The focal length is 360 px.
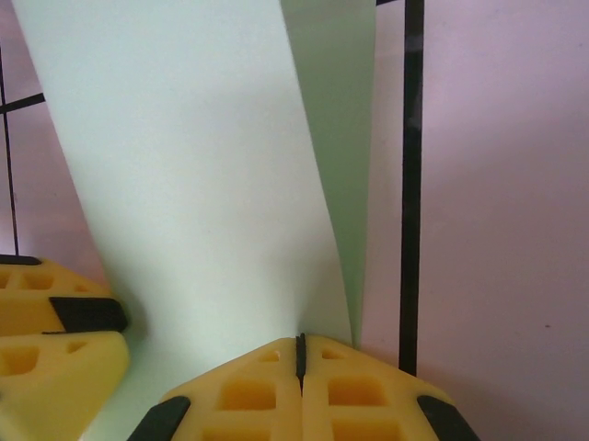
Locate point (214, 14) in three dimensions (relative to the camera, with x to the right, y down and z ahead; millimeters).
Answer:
(-21, -55, 94)

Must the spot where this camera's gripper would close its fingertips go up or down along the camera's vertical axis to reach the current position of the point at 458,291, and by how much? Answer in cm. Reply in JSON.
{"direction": "up", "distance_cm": 2.1}

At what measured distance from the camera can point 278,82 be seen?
0.290 ft

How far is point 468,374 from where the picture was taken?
0.074 meters

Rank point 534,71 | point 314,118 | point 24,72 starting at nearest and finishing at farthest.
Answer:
point 534,71
point 314,118
point 24,72

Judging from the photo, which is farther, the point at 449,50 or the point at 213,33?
the point at 213,33

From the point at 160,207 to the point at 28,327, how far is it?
6.1 cm

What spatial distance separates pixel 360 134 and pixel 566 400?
0.064 m

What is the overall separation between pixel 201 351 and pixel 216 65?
8.7 cm

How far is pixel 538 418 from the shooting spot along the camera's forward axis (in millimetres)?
68

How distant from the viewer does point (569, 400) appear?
2.56 inches

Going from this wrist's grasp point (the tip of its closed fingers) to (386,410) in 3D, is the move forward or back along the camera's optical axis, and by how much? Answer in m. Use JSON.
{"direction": "back", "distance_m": 0.034}

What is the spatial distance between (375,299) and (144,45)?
10.2 centimetres

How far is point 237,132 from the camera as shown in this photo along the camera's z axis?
97 mm

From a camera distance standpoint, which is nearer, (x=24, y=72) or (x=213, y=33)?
(x=213, y=33)

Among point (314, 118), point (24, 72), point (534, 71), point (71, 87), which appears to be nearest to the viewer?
point (534, 71)

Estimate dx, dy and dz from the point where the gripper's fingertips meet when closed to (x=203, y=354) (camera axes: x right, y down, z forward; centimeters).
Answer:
(-3.1, 0.8, 2.5)

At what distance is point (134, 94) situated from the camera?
0.393 ft

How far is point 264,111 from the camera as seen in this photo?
9.1 centimetres

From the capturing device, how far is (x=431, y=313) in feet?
0.252

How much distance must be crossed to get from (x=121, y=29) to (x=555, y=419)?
152mm

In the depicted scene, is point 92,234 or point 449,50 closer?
point 449,50

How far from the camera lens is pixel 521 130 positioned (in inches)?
2.57

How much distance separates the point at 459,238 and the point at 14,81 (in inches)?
8.05

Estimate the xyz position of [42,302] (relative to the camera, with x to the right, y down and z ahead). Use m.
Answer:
(-0.084, 0.026, 0.120)

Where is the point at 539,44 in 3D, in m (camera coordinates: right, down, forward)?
(0.043, -0.031, 0.063)

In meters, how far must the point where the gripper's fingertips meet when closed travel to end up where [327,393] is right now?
0.028
